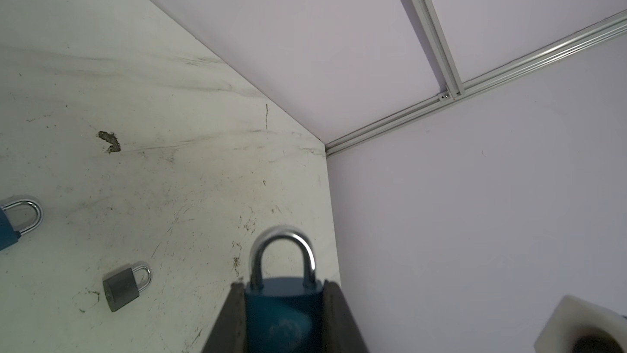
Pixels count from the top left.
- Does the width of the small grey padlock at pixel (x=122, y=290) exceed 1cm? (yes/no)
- Yes.
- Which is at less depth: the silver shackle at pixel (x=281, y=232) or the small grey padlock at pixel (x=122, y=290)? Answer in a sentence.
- The silver shackle sits closer.
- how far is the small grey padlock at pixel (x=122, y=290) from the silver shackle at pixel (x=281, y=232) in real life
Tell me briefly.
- Looks like 30cm.
